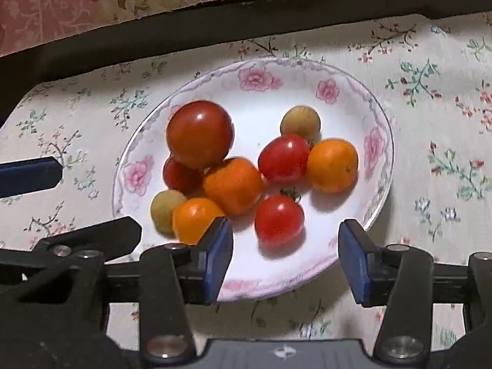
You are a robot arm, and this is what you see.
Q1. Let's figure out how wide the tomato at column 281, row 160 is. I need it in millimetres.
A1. 29 millimetres

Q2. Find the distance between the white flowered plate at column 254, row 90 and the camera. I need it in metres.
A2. 0.296 metres

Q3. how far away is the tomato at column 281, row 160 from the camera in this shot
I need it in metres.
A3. 0.234 metres

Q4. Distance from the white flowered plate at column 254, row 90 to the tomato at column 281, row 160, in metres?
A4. 0.081 metres

